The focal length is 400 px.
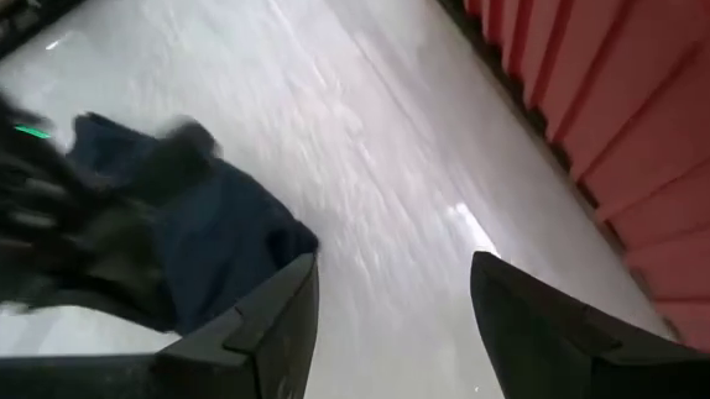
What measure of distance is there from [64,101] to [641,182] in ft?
1.830

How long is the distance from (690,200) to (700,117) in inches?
1.94

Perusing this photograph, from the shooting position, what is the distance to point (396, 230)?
0.330 metres

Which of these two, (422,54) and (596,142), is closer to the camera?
(596,142)

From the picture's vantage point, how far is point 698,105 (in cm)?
15.1

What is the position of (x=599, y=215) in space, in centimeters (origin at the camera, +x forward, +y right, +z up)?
(28.1, 17.3, -1.1)

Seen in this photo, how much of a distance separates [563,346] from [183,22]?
0.499m

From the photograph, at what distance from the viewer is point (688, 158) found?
0.170 metres

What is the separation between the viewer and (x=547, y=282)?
0.293 metres

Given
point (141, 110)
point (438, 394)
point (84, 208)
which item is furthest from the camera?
point (141, 110)

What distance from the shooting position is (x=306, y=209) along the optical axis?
354 millimetres

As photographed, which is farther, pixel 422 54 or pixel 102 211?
pixel 422 54

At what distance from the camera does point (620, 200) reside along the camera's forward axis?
24.5 cm

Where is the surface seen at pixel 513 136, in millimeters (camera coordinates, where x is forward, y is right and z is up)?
(328, 130, 52)

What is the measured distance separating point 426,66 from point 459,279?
0.192 metres

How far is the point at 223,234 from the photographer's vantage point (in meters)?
0.331

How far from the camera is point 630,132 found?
0.667 feet

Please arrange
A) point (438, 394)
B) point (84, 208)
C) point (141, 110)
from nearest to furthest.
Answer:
point (84, 208), point (438, 394), point (141, 110)

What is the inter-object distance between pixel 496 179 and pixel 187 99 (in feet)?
1.043

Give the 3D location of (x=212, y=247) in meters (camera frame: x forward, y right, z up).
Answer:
(0.325, -0.117, -0.039)

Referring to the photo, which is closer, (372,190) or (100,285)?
(100,285)

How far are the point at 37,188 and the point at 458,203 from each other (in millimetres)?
269

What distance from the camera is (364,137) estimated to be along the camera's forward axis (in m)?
0.359
